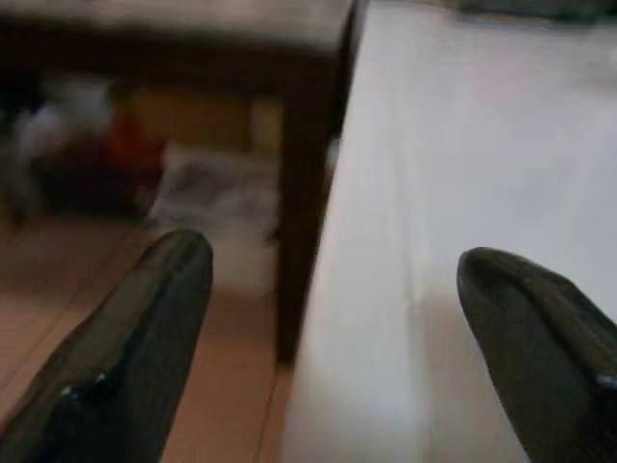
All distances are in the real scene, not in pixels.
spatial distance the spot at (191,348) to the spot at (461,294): 0.068 m
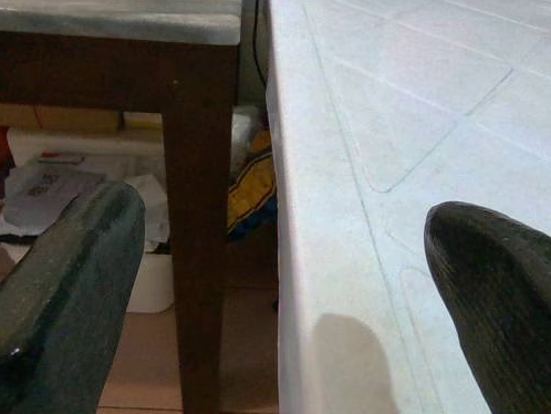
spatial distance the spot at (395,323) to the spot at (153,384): 0.829 m
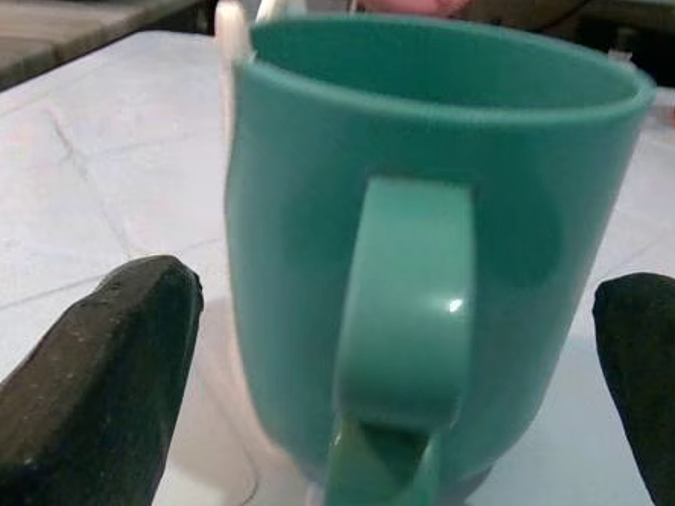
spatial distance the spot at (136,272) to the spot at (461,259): 0.046 m
